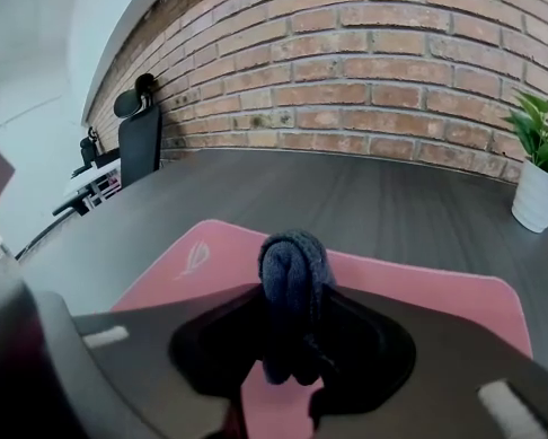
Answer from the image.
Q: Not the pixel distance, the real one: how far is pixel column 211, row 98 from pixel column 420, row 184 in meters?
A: 0.650
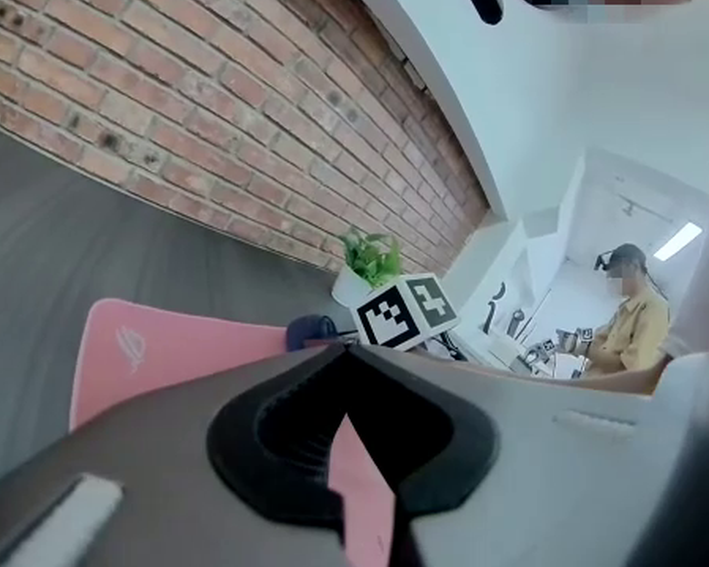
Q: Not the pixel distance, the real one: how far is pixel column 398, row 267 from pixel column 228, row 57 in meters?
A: 0.642
